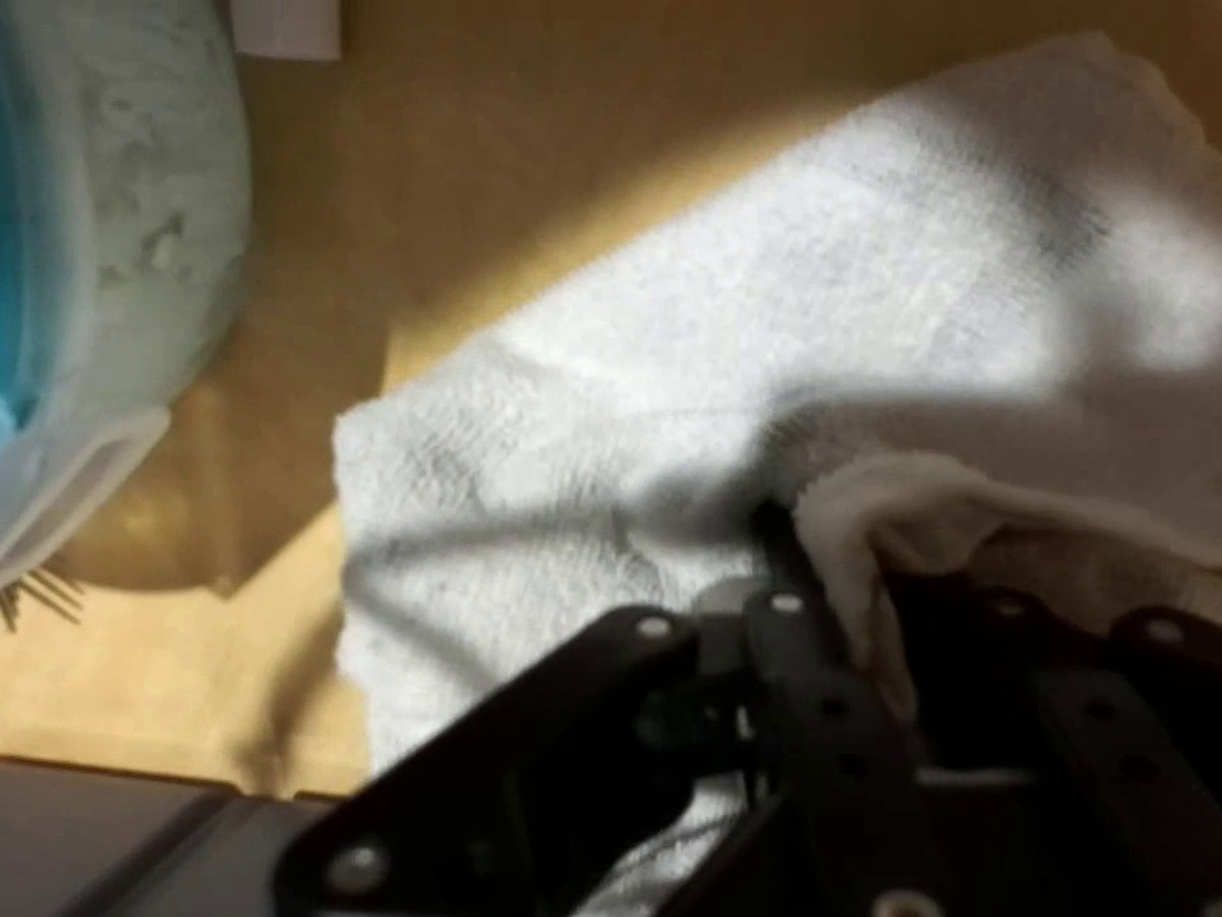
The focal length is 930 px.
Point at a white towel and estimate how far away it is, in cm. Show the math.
Location: (866, 282)
Edge pixels: (761, 167), (871, 608)
Size in the image = √((871 − 761)² + (608 − 167)²) = 455 px
Actual size ≈ 7.8 cm
Depth = focal length × actual size / size in the image = 930 × 7.8 / 455 = 15.9 cm
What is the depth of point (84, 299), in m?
0.132
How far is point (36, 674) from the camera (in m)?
0.259
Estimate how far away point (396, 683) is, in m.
0.189
